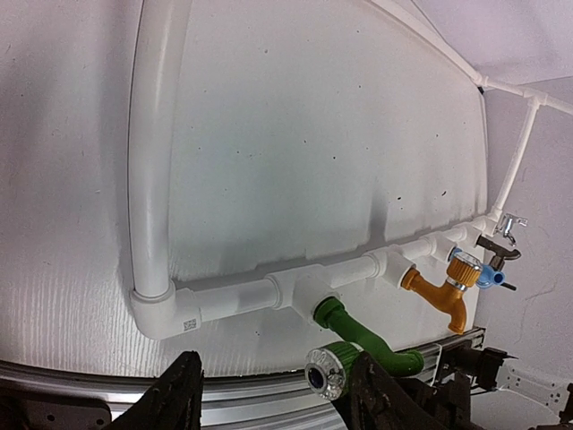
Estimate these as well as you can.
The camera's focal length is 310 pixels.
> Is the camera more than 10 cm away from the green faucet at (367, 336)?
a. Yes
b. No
a. Yes
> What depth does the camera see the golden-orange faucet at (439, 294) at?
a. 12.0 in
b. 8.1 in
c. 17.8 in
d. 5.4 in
a. 12.0 in
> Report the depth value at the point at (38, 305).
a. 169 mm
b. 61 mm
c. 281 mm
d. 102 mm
a. 169 mm
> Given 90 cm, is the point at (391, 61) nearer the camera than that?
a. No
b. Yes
b. Yes
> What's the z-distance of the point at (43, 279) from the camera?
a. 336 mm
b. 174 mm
b. 174 mm
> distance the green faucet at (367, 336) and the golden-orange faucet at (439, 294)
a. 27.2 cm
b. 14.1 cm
b. 14.1 cm
